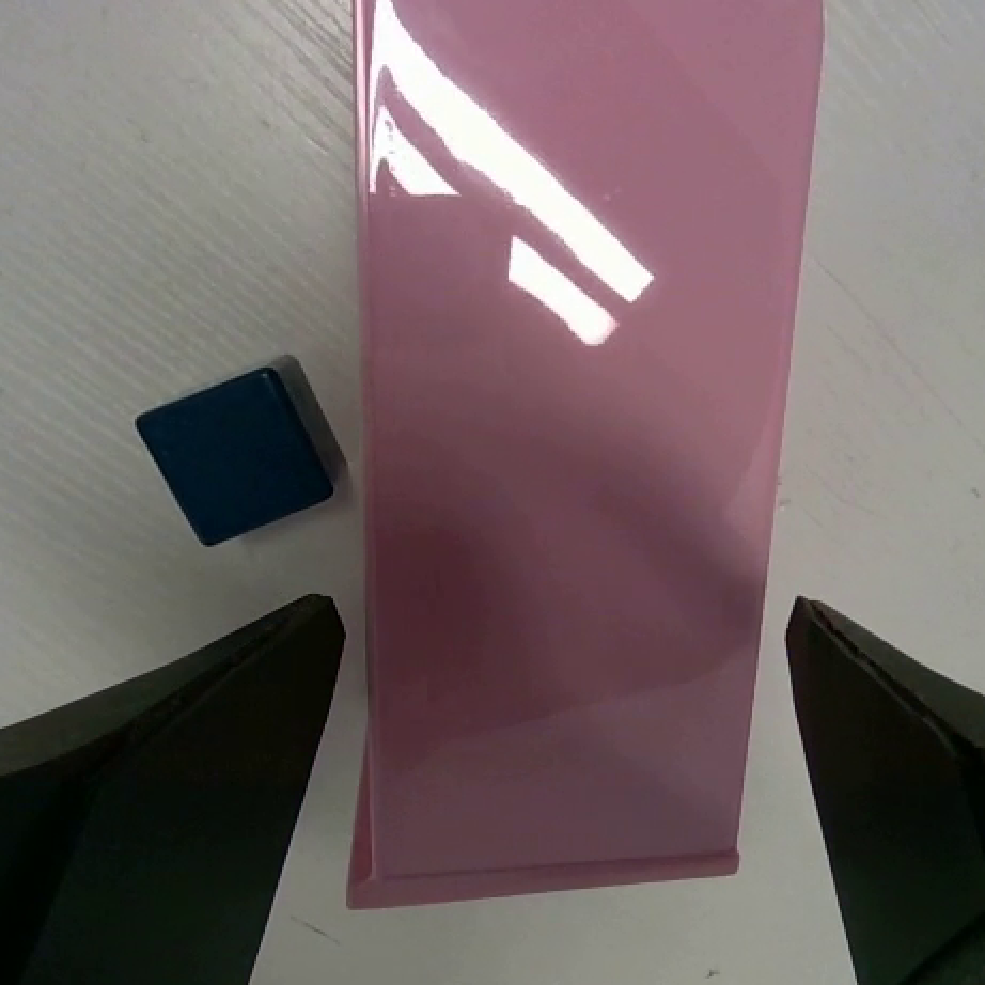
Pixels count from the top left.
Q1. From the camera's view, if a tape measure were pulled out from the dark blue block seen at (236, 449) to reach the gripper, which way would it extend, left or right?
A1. right

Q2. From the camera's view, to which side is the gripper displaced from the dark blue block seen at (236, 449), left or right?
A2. right

